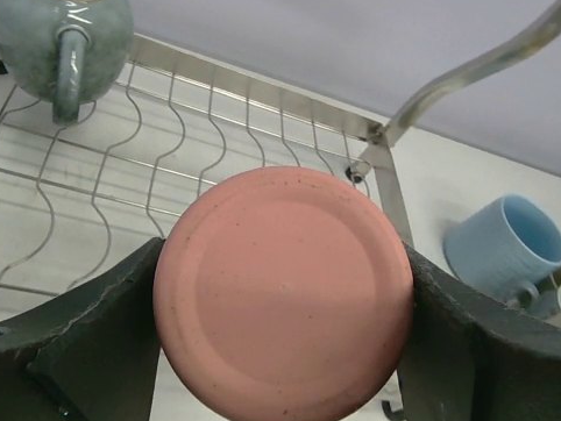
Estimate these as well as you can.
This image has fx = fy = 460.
From the look of it, the point at (520, 411) is 7 cm from the camera.
The 3D distance between the point at (1, 285) and the point at (99, 259) comes to 7 cm.
The point at (127, 114) lies at roughly 45 cm from the camera.
The nearer to the camera, of the point at (114, 128) and the point at (96, 407), is the point at (96, 407).
From the lens, the point at (1, 285) is about 31 cm away.
